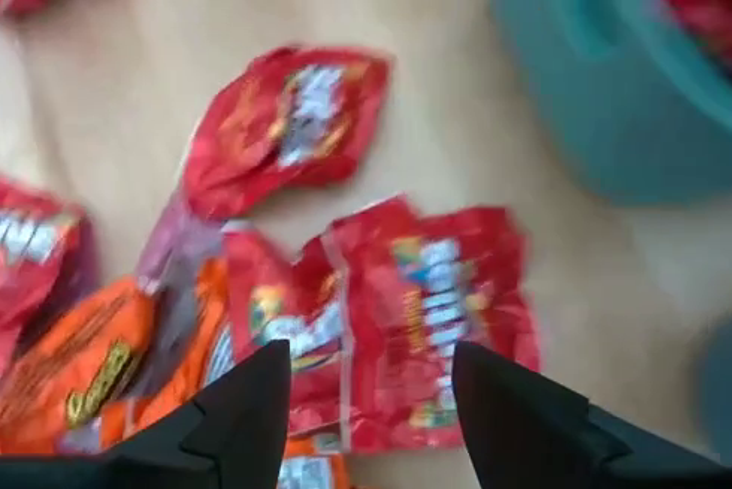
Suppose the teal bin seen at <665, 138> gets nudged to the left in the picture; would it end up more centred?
yes
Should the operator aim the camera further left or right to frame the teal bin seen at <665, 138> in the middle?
right
